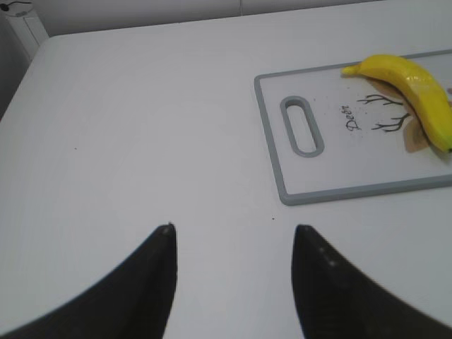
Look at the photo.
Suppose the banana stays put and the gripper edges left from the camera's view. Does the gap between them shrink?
no
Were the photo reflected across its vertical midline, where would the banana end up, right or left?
left
